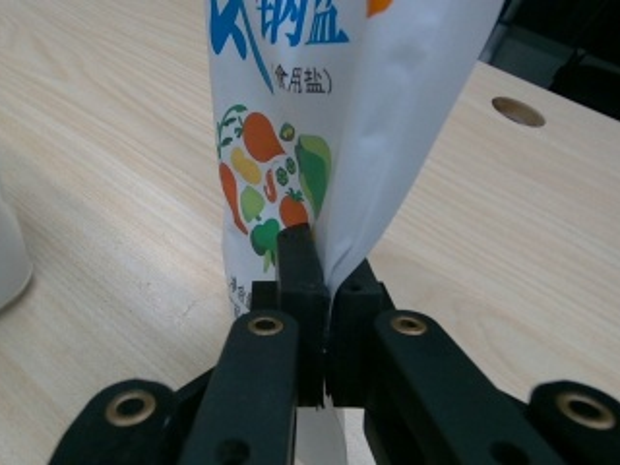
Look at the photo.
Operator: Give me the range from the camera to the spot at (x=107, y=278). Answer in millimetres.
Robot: 176 mm
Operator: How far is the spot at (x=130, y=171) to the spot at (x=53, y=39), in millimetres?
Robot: 161 mm
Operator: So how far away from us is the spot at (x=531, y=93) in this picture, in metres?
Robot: 0.434 m
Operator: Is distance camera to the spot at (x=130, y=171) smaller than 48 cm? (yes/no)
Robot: yes
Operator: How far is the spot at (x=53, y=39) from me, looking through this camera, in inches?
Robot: 11.7 in
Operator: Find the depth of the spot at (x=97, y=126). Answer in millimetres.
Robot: 242 mm
